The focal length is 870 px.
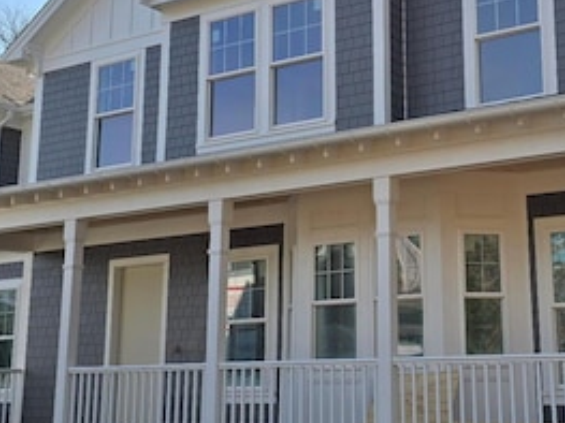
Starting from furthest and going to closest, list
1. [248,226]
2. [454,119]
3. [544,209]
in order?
[248,226]
[544,209]
[454,119]

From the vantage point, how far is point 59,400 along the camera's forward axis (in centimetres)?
1121

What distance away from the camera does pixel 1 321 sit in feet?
52.0

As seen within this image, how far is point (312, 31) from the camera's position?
1146cm

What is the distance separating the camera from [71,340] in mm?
11496

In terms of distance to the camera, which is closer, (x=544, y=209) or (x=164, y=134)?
(x=544, y=209)

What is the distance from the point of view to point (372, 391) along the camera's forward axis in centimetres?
1021

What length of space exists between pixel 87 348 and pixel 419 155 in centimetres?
733

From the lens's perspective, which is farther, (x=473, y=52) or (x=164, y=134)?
(x=164, y=134)

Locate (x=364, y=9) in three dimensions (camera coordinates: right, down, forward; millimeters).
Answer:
(1032, -2557, 10876)

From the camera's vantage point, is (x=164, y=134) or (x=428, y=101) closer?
(x=428, y=101)

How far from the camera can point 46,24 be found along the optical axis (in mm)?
14958

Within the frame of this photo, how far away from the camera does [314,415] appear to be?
10.2 meters

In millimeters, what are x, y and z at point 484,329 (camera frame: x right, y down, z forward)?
(2356, 1376, 10049)

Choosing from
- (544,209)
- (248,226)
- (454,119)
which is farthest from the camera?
(248,226)

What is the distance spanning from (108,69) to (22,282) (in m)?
3.94

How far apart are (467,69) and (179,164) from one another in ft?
11.8

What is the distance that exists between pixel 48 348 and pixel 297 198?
5.48 metres

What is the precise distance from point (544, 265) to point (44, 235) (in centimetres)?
786

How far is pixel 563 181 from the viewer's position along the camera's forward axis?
9904 mm

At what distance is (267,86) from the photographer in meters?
11.7

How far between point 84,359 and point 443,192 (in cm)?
664

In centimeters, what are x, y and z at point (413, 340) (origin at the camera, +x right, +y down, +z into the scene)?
(155, 151, 1024)
